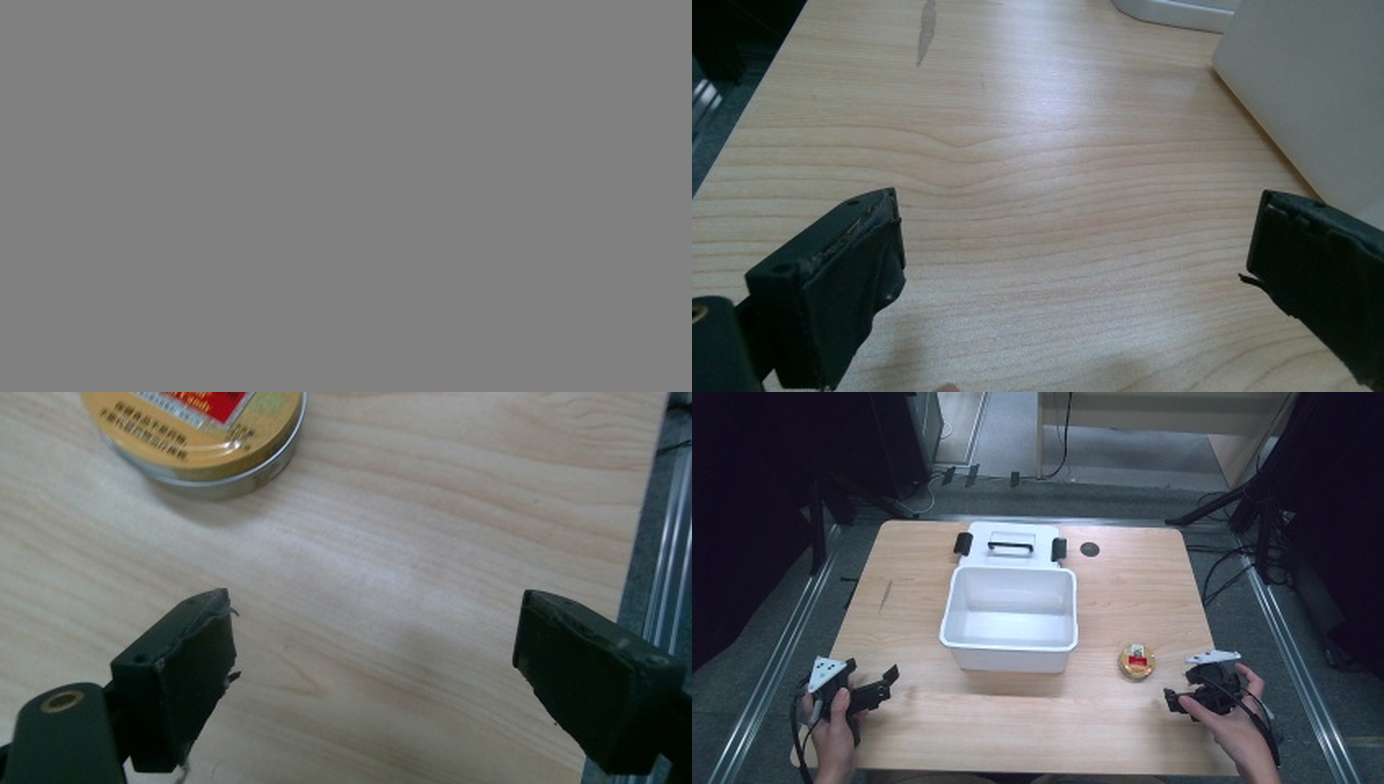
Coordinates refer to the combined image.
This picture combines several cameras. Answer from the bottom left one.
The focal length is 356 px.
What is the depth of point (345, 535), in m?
0.133
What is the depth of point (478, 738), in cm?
12.5
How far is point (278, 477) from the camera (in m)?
0.134
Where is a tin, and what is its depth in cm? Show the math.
Location: (201, 434)
Edge pixels: (110, 445), (296, 445)
Span in pixels = 296 - 110 = 186 px
Real span ≈ 5.7 cm
Distance = focal length × real span / span in pixels = 356 × 5.7 / 186 = 10.9 cm
